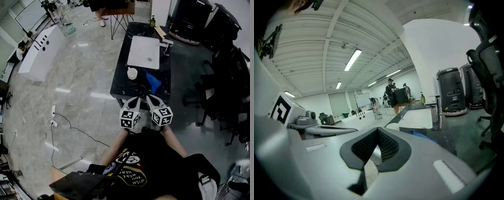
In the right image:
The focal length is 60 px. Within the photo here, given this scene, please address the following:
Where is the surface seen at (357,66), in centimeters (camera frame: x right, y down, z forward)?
(-107.2, -162.5, 269.6)

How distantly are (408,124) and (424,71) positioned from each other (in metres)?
1.231

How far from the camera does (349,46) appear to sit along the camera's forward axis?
4.606 feet

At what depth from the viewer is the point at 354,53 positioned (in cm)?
140.6

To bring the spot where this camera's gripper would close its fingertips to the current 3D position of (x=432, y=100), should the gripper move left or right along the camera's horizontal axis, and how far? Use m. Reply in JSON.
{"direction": "right", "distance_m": 1.164}

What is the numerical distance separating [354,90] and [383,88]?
8.670ft

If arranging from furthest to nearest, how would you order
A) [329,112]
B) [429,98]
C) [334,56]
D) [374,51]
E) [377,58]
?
[329,112]
[377,58]
[374,51]
[334,56]
[429,98]

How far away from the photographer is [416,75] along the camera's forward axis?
3787 millimetres

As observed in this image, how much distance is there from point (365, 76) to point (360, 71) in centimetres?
80.4

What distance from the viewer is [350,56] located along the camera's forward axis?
1.854 m

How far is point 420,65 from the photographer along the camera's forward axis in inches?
40.88

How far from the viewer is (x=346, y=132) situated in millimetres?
96

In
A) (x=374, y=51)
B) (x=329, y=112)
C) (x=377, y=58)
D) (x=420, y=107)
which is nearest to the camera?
(x=420, y=107)

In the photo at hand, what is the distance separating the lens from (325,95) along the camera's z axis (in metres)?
3.858

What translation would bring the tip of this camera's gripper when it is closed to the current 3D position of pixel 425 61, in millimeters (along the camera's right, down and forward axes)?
(996, -833, 818)

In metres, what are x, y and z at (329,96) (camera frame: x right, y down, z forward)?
(-4.119, -0.181, 4.050)

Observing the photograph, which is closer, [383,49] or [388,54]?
[383,49]

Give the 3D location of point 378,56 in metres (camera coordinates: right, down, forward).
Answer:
(-0.032, -1.817, 2.203)

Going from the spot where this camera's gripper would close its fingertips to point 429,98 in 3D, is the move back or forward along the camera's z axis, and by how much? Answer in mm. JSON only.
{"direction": "forward", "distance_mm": 972}

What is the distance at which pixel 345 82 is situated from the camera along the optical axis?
3921 mm

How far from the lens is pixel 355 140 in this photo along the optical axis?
0.063 meters

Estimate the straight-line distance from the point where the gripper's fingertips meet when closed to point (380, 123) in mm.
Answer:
2700

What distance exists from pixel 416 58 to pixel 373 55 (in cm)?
186.5

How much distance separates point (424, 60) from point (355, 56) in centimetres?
189.3

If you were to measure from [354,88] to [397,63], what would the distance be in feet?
12.727

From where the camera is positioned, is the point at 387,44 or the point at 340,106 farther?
the point at 340,106

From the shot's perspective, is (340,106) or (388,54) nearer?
(388,54)
